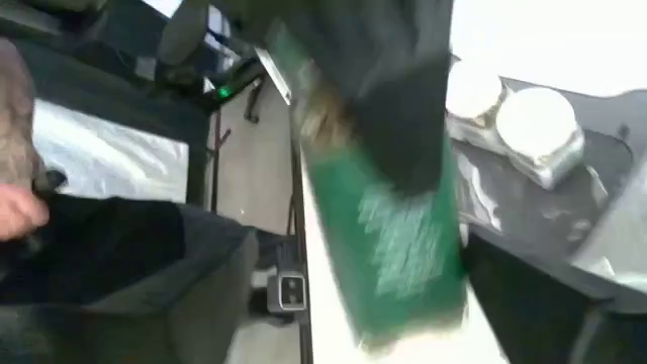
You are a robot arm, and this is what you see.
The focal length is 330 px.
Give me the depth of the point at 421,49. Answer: Depth: 7.7 cm.
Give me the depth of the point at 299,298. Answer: Depth: 43.5 cm.
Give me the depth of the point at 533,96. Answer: Depth: 23.2 cm.
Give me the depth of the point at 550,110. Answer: Depth: 22.4 cm.
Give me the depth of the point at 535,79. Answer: Depth: 33.9 cm.
